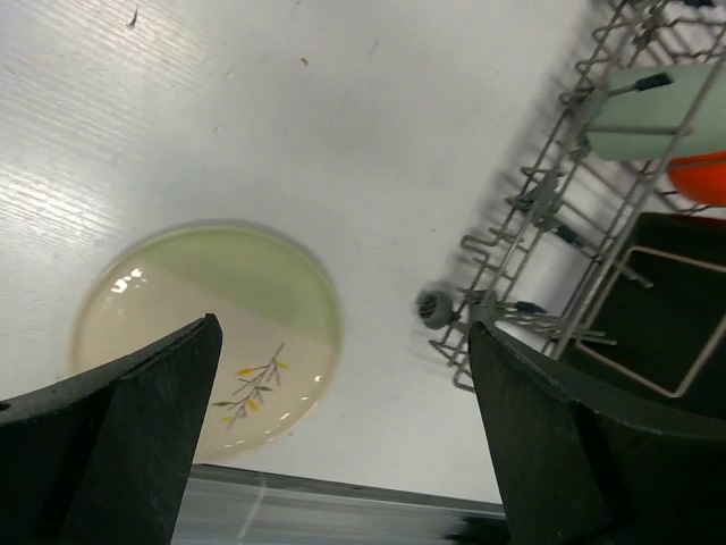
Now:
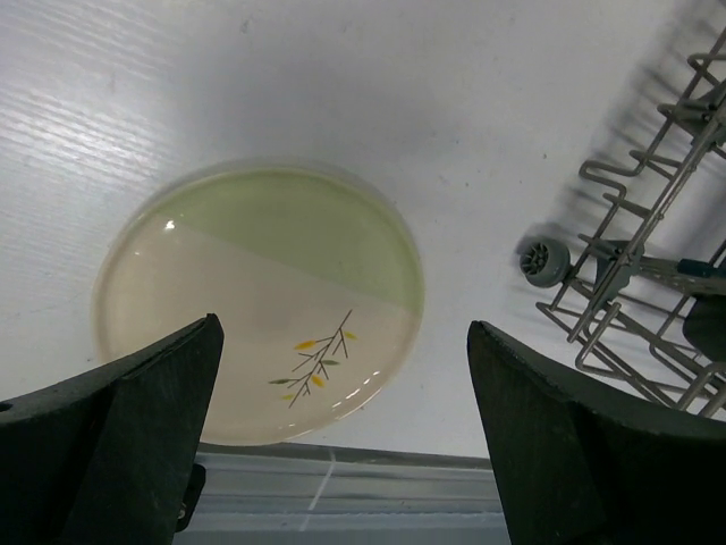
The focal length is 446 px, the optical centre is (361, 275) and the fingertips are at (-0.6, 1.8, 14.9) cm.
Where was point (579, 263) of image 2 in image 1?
[459, 310]
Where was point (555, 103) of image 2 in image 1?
[438, 194]
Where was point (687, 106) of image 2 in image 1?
[518, 199]
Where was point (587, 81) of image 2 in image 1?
[460, 179]
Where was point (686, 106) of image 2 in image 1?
[518, 199]
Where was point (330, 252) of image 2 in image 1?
[269, 294]
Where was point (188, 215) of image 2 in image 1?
[160, 259]
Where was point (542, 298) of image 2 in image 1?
[434, 337]
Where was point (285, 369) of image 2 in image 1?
[226, 392]
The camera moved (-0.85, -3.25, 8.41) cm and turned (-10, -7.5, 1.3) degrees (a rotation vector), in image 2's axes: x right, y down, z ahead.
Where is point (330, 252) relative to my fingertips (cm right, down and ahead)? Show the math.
Same point in image 1: (269, 294)
Lens distortion: small
Corrected for the turn = (269, 294) rotated by (10, 7.5, -1.3) degrees = (328, 217)
Disparity in y = 217 - 252 = -35 px
Pixels from centre = 217 - 275 = -58 px
Depth = (focal length * move down - pixels from centre * move ahead) / disparity = (446 * (-3.25) - (-58) * 8.41) / (-35) = (-1449.5 - (-487.78)) / (-35) = -961.72 / (-35) = 27.5 cm
Right of the camera = (x - centre x) * depth / focal length = (330 - 361) * 27.5 / 446 = -1.9 cm
Down from the camera = (y - centre y) * depth / focal length = (252 - 275) * 27.5 / 446 = -1.4 cm
Offset = (right, down, depth) - fingertips = (-1.9, -1.4, 27.5) - (-0.6, 1.8, 14.9) = (-1.3, -3.2, 12.6) cm
Between the fingers? no
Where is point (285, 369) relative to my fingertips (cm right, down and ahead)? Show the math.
Same point in image 1: (226, 392)
Lens distortion: small
Corrected for the turn = (226, 392) rotated by (10, 7.5, -1.3) degrees = (292, 312)
Disparity in y = 312 - 369 = -57 px
Pixels from centre = 312 - 275 = 37 px
Depth = (focal length * move down - pixels from centre * move ahead) / disparity = (446 * (-3.25) - 37 * 8.41) / (-57) = (-1449.5 - 311.17) / (-57) = -1760.67 / (-57) = 30.9 cm
Right of the camera = (x - centre x) * depth / focal length = (285 - 361) * 30.9 / 446 = -5.3 cm
Down from the camera = (y - centre y) * depth / focal length = (369 - 275) * 30.9 / 446 = 6.5 cm
Offset = (right, down, depth) - fingertips = (-5.3, 6.5, 30.9) - (-0.6, 1.8, 14.9) = (-4.7, 4.7, 16.0) cm
Between the fingers? no
